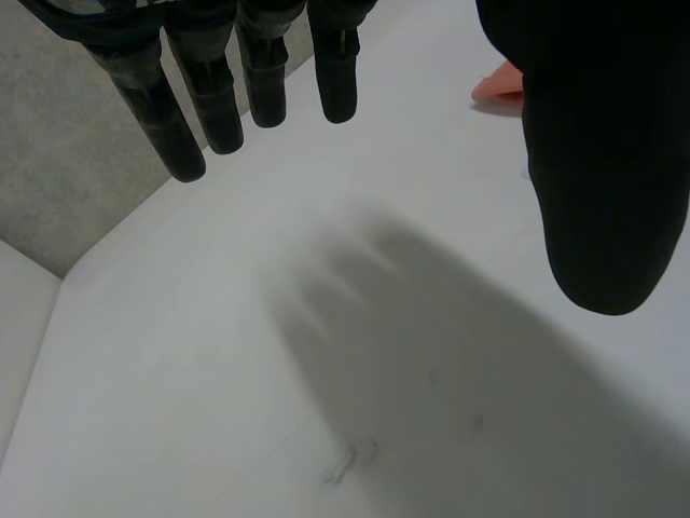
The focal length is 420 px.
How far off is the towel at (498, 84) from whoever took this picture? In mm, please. About 256 mm
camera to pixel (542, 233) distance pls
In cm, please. About 17.6 cm
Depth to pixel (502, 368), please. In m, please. About 0.148 m
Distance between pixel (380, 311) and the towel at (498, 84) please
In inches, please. About 6.4 in
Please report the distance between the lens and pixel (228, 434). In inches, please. About 8.1 in
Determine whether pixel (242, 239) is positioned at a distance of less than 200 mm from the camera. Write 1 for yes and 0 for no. 0
